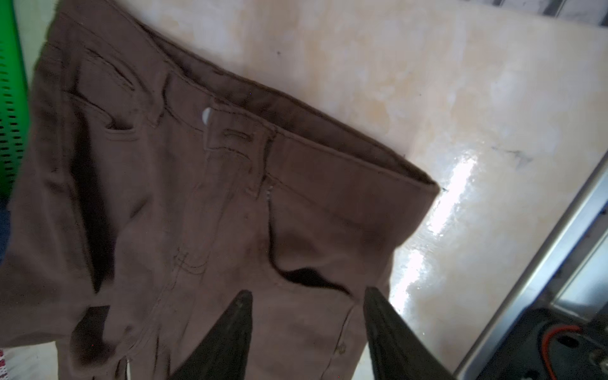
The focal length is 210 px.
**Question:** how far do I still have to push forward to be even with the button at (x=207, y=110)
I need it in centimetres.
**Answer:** 12.0 centimetres

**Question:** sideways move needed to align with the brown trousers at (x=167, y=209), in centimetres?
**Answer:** 12.9 centimetres left

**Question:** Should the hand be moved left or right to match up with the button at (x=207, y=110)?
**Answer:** left

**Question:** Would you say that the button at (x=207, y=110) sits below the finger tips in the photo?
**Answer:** no

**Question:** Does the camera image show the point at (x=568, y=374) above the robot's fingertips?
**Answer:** no

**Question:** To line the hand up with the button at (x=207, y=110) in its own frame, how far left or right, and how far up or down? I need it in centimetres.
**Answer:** 8.1 centimetres left and 6.3 centimetres up

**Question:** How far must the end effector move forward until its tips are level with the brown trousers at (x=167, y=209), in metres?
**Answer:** 0.106 metres

